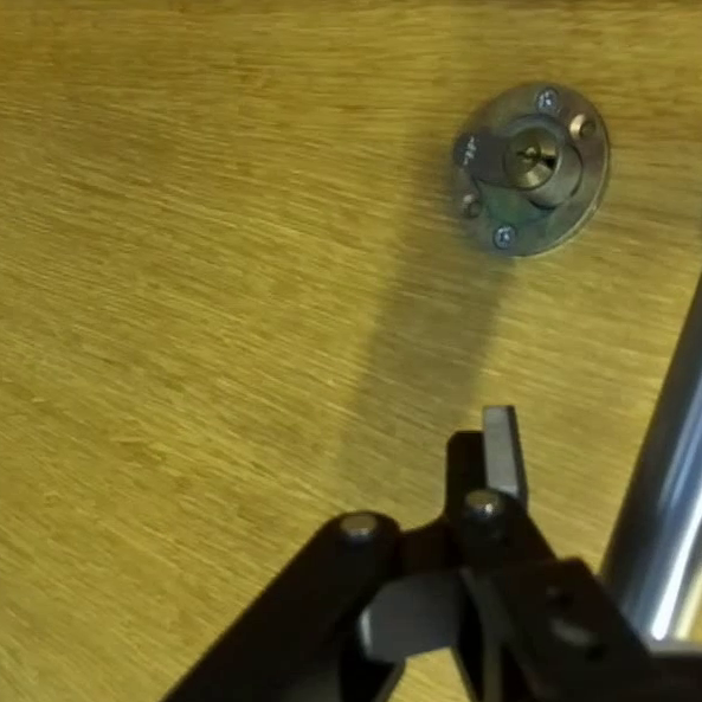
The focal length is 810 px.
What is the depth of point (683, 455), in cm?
13.9
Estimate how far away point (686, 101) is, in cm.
20.5
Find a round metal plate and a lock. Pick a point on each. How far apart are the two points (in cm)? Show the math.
Round metal plate: at (514, 229), depth ≈ 22.4 cm
Lock: at (530, 142), depth ≈ 20.6 cm
Gap in the image plane ≈ 1.9 cm
Depth gap = 22.4 − 20.6 = 1.8 cm
Total distance = √(gap in the image plane² + depth gap²) = √(1.9² + 1.8²) = 2.6 cm
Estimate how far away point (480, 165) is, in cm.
21.9
